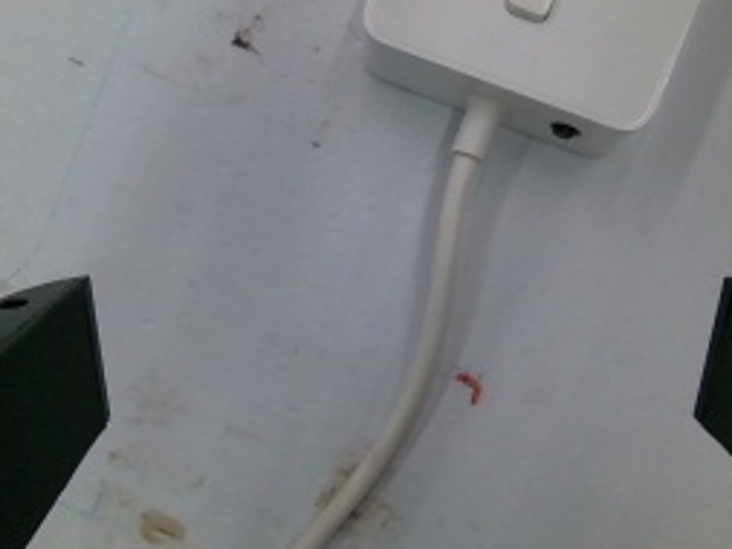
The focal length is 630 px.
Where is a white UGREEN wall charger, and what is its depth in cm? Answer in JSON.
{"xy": [536, 24], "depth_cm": 17.4}
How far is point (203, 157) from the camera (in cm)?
21.1
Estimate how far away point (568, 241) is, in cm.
20.1
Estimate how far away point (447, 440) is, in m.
0.20
